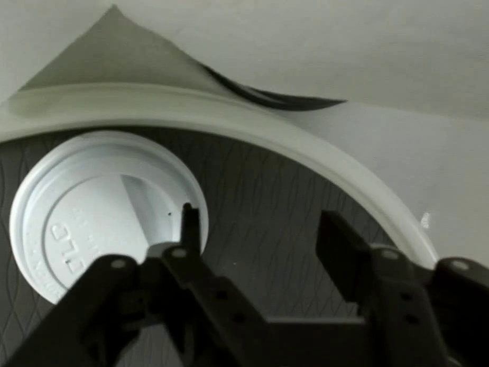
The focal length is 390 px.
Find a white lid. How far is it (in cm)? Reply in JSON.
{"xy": [104, 192], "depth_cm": 16.6}
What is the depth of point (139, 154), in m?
0.171
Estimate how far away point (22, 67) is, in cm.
16.2
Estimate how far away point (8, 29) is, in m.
0.161
